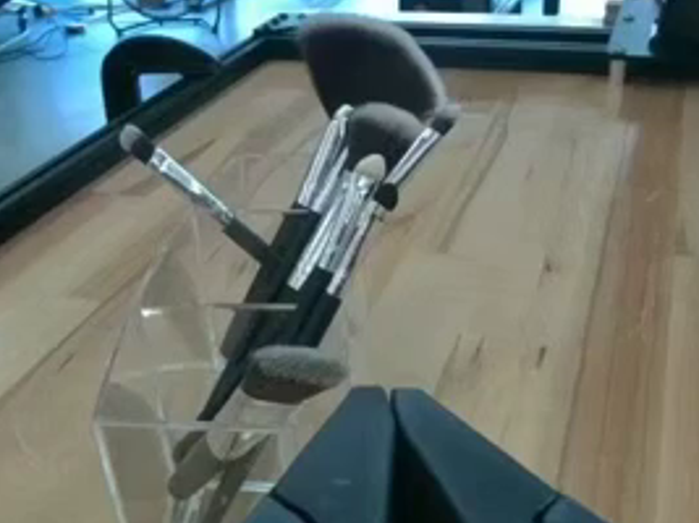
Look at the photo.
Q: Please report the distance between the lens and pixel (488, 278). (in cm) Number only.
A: 43.0
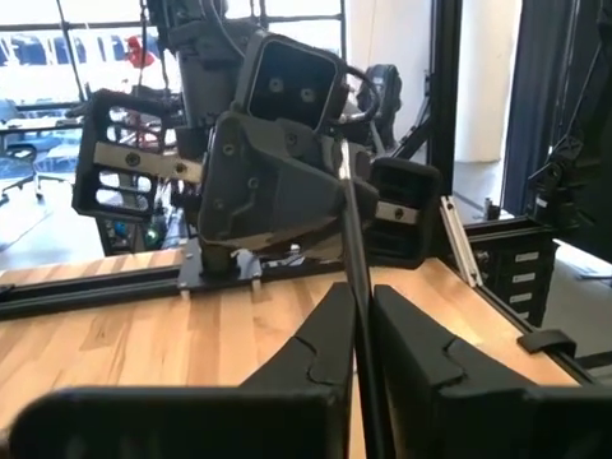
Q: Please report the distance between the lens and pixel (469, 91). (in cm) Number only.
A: 360.5
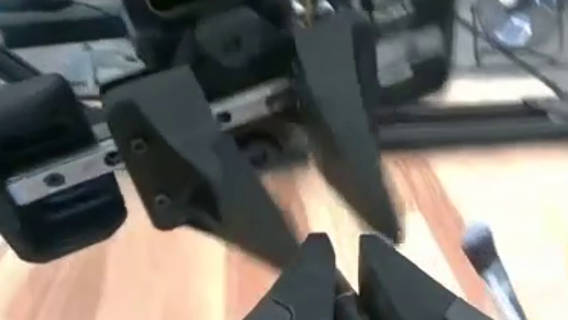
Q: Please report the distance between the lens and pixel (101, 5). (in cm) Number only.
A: 79.8
